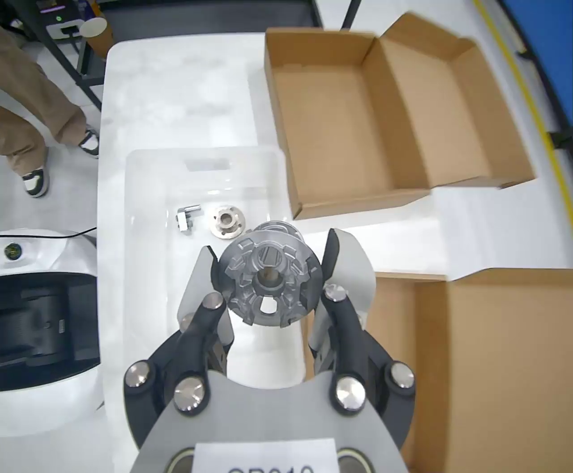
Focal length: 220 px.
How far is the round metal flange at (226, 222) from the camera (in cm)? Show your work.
Actual size ≈ 5.8 cm
Edge pixels: (209, 222), (245, 222)
Size in pixels = 245 - 209 = 36 px
Depth = focal length · actual size / size in pixels = 220 · 5.8 / 36 = 35.4 cm
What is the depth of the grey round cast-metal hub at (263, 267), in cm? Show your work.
Actual size ≈ 5.5 cm
Edge pixels: (244, 234), (295, 321)
Size in pixels = √((295 - 244)² + (321 - 234)²) = 101 px
Depth = focal length · actual size / size in pixels = 220 · 5.5 / 101 = 12.0 cm
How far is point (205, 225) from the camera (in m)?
0.350
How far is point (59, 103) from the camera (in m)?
0.721
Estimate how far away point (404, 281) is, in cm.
34.7
